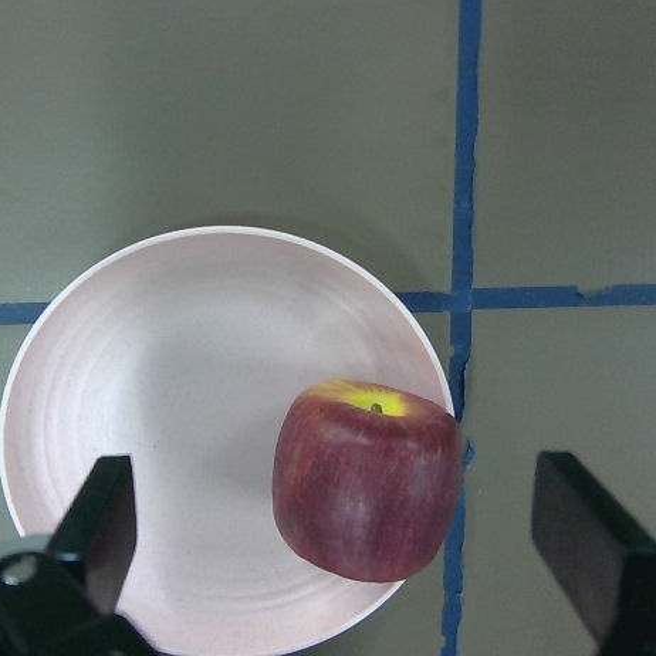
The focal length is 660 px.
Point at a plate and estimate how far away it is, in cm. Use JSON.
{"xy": [173, 357], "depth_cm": 30.1}
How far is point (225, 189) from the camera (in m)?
0.295
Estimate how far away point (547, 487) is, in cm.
13.8
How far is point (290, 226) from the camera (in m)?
0.298
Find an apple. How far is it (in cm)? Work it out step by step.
Pixel: (368, 453)
Endpoints: (342, 575), (388, 387)
Span in the image = √((388 - 342)² + (575 - 387)²) = 194 px
True span ≈ 7.7 cm
Distance = focal length × true span / span in the image = 660 × 7.7 / 194 = 26.2 cm
